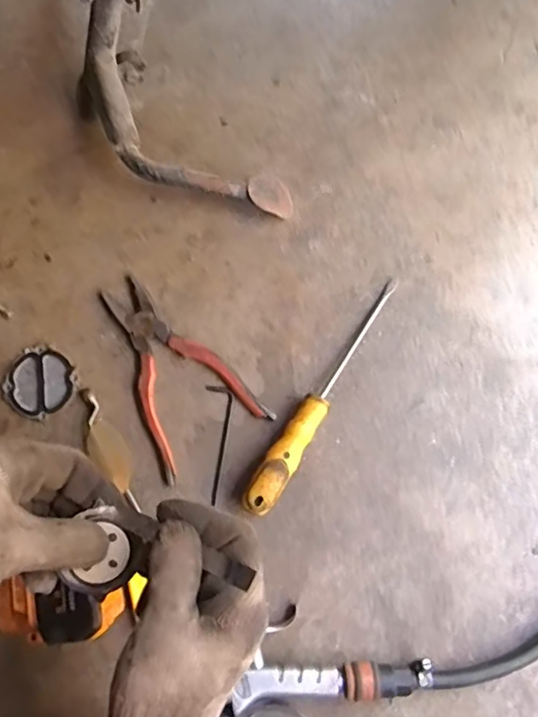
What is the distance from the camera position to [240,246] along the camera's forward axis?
540mm

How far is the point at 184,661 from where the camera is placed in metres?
0.27

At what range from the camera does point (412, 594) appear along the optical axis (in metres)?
0.47

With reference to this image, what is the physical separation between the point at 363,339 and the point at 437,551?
19.6 centimetres

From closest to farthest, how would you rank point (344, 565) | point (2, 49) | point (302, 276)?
1. point (344, 565)
2. point (302, 276)
3. point (2, 49)

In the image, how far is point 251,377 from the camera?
51.2 centimetres

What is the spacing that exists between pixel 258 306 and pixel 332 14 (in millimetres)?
333

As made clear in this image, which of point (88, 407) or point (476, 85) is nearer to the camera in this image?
point (88, 407)

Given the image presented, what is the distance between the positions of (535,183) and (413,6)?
0.24 m

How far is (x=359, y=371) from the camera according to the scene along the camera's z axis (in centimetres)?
50.8

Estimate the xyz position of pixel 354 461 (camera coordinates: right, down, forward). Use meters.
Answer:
(0.076, 0.092, 0.496)

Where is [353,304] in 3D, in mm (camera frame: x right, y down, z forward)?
(79, -51, 525)

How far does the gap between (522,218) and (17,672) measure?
61.2cm

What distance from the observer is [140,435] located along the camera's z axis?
50.6 cm

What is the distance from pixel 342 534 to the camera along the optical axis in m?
0.48

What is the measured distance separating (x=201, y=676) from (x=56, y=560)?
0.10m

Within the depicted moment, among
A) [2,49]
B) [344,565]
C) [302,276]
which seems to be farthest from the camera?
[2,49]

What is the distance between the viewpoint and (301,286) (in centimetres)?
53.0

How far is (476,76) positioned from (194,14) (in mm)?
302

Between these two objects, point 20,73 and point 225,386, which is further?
point 20,73

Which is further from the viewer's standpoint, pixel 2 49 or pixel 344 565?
pixel 2 49

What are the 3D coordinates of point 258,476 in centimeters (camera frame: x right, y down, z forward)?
(-0.9, 9.8, 46.1)

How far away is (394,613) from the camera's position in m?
0.47
